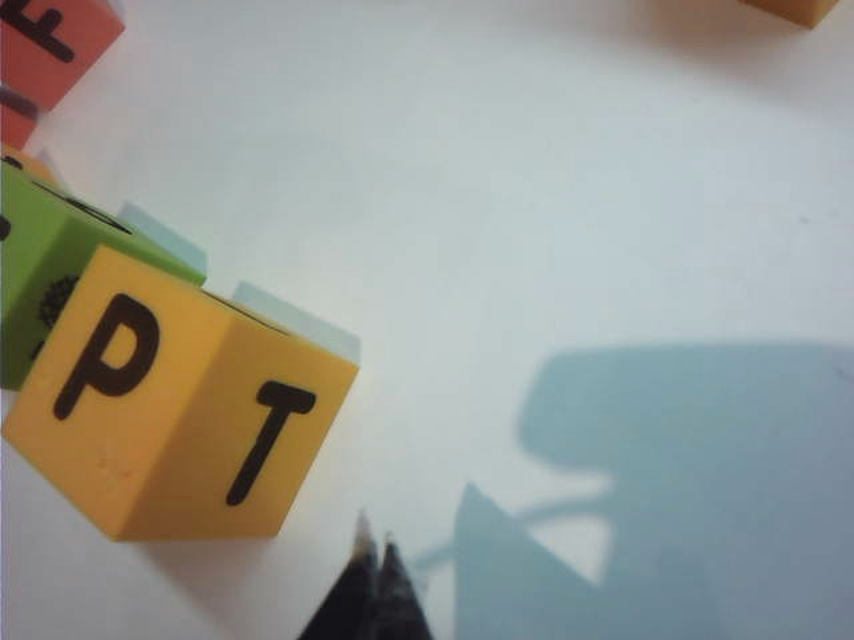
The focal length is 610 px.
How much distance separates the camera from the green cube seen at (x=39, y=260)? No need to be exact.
About 0.16m.

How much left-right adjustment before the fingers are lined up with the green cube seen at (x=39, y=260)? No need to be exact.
Left: 0.09m.

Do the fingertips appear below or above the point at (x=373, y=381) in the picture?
Below.

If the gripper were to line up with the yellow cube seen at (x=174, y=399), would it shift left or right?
Left.

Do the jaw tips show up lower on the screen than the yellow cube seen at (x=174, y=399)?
Yes.

